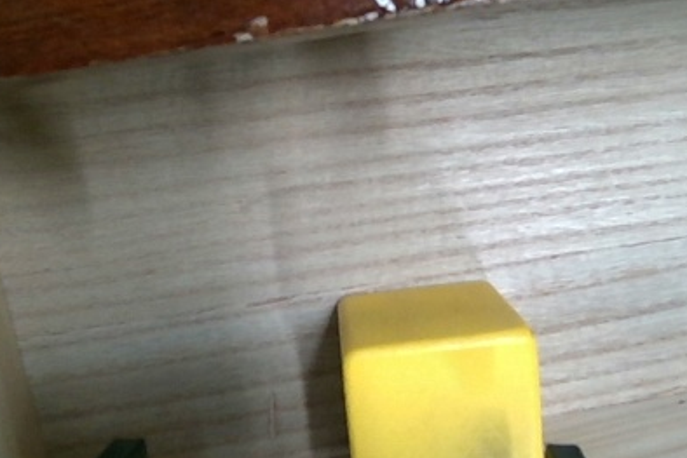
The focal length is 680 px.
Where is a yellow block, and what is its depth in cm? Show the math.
Position in the image: (440, 361)
Opposite edges: (347, 412), (539, 393)
Size in pixels = √((539 − 347)² + (412 − 393)²) = 193 px
True size ≈ 4.8 cm
Distance = focal length × true size ÷ size in pixels = 680 × 4.8 ÷ 193 = 16.9 cm
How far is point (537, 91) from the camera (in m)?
0.20
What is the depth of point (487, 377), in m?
0.17
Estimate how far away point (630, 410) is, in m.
0.22
